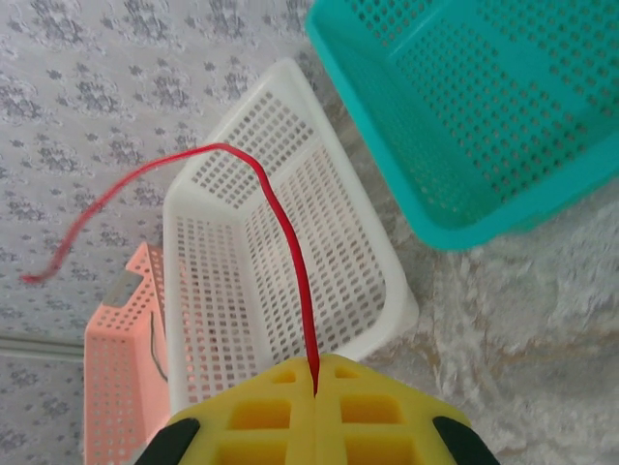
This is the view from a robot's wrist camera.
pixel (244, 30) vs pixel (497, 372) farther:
Pixel (244, 30).
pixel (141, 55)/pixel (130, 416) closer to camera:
Pixel (141, 55).
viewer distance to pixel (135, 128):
502 millimetres.
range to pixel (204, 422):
63 millimetres.
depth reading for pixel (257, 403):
72 millimetres.
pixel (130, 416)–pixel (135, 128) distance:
421 millimetres.
